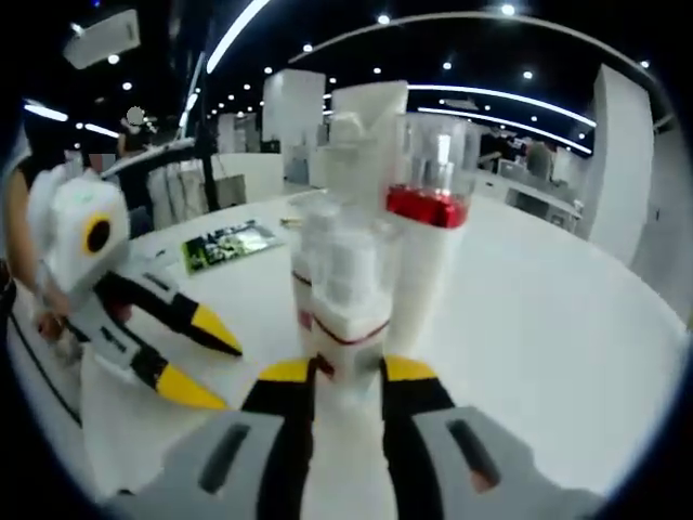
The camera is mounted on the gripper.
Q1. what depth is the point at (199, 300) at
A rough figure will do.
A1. 21 cm.

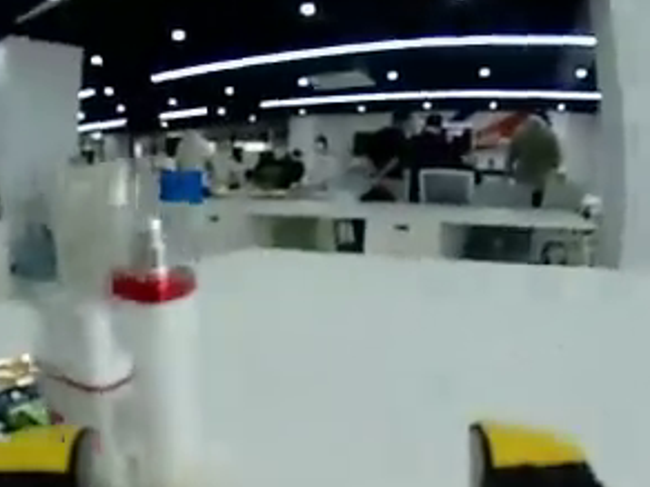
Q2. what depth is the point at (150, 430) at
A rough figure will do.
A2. 22 cm.

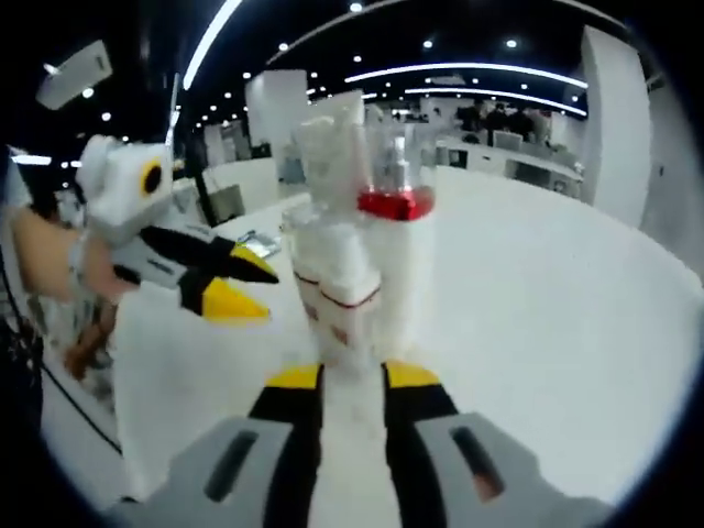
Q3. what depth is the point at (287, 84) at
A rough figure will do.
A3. 328 cm.

